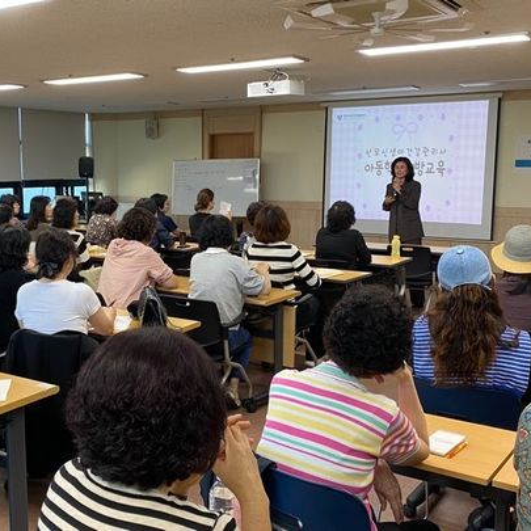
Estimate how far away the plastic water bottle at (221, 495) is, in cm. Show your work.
Edge pixels: (218, 477), (218, 512)
Physical size ≈ 9.1 cm
Size in the image = 512 − 477 = 35 px
Focal length ≈ 690 px
Distance from the camera = focal length × physical size / size in the image = 690 × 9.1 / 35 = 179.4 cm
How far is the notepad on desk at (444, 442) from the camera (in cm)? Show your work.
Edge pixels: (428, 443), (465, 443)
Physical size ≈ 11.8 cm
Size in the image = 465 − 428 = 37 px
Distance from the camera = focal length × physical size / size in the image = 690 × 11.8 / 37 = 220.1 cm
